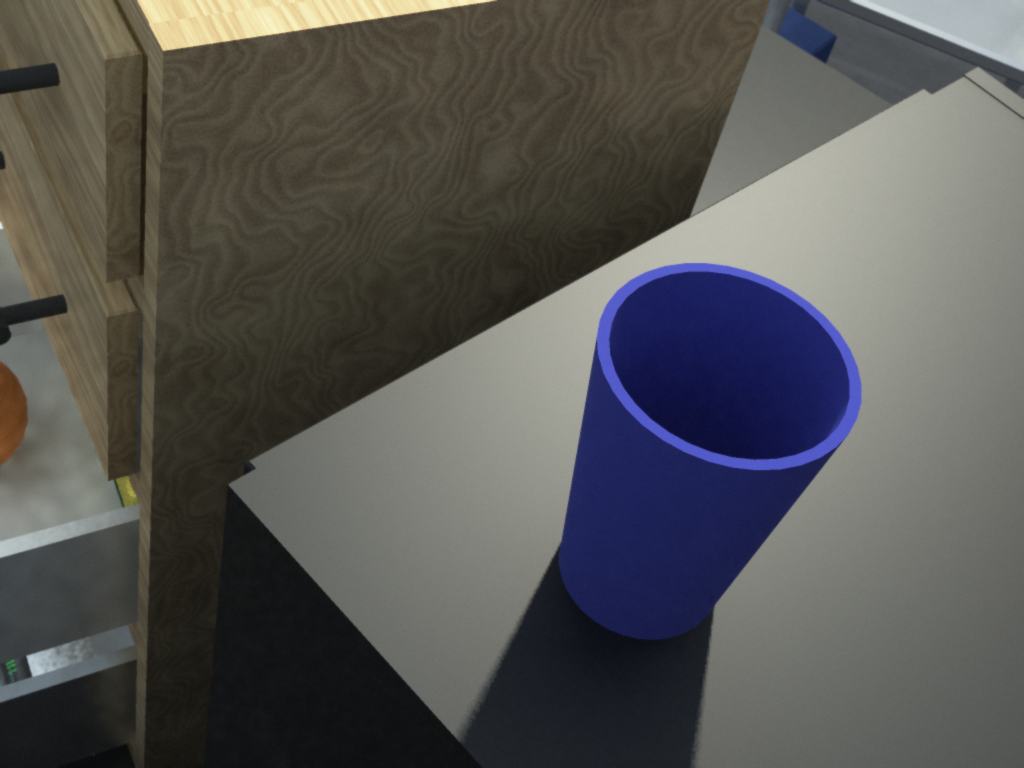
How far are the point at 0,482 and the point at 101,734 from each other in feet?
0.47

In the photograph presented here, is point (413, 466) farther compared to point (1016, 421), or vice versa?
point (1016, 421)

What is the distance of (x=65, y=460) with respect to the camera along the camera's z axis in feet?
2.64

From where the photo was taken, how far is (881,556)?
46.8cm

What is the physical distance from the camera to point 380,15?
1.664ft

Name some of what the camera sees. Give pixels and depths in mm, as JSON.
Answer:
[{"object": "cup", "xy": [715, 395], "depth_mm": 427}]

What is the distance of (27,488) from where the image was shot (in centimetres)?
78.9

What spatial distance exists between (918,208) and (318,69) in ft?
0.74

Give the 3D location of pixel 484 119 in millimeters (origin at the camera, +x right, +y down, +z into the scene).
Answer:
(-10, -95, 566)

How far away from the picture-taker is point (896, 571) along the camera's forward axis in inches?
18.32

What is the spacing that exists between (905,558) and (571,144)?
8.47 inches

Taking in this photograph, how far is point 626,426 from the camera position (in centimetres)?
36.8

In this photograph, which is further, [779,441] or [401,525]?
[401,525]

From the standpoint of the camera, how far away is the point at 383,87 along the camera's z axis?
20.88 inches

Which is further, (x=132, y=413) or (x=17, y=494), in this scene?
(x=17, y=494)

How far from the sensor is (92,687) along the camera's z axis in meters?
0.78

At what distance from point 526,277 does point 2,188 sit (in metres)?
0.25

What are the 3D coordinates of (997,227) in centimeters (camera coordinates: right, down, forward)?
(17.8, -5.7, 57.9)
